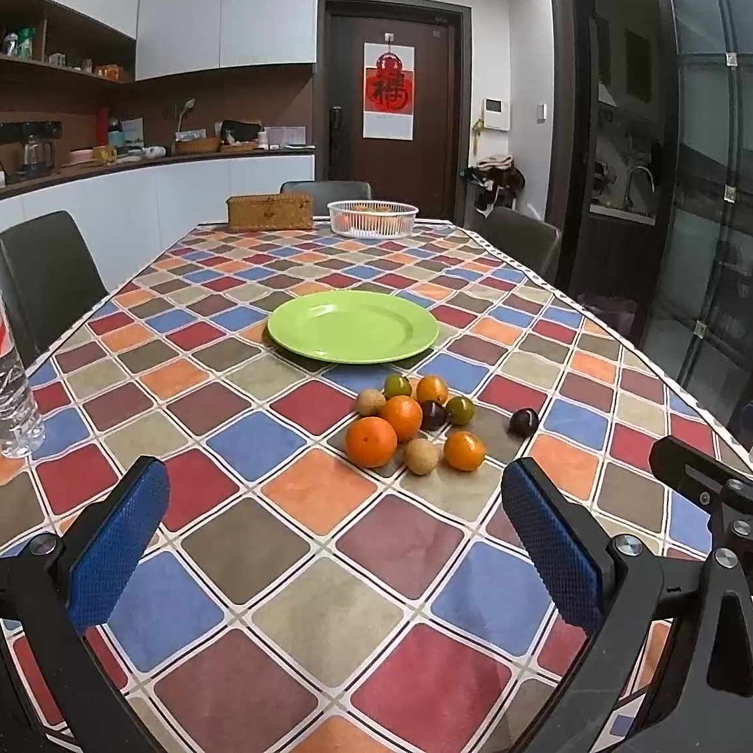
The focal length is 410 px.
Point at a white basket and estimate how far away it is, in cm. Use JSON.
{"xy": [364, 219], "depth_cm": 105.4}
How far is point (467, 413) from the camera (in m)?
0.355
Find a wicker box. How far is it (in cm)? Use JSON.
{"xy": [246, 211], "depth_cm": 112.3}
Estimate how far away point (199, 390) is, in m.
0.411
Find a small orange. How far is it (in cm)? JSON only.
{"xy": [462, 448], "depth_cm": 30.4}
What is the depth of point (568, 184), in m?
1.774
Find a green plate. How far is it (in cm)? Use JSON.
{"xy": [345, 327], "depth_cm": 54.4}
